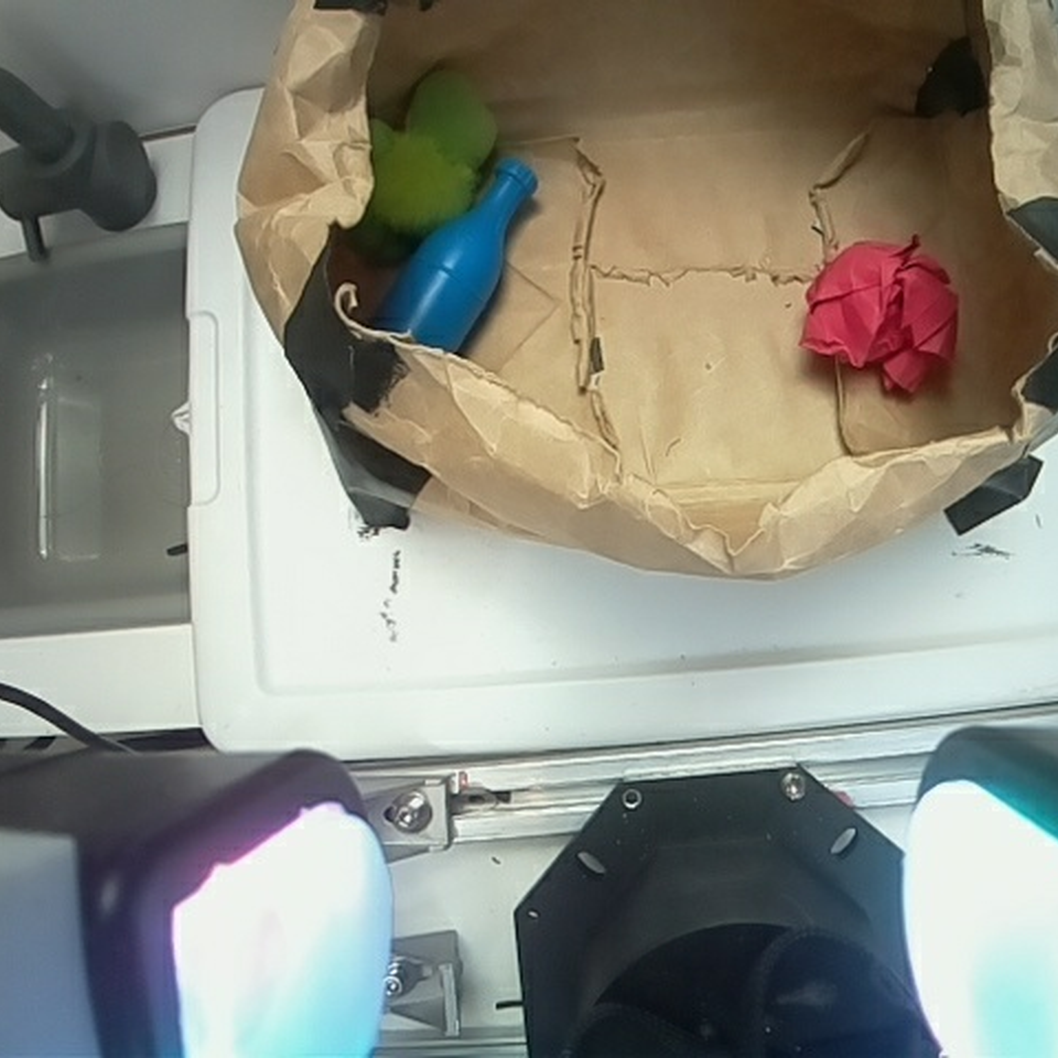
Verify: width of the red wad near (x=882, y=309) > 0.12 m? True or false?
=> false
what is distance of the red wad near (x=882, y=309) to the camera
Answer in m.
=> The depth is 0.248 m.
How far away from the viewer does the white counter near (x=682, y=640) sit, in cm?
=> I'd estimate 28.7 cm.
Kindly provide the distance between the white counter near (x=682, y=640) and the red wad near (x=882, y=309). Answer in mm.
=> Straight line: 142 mm.
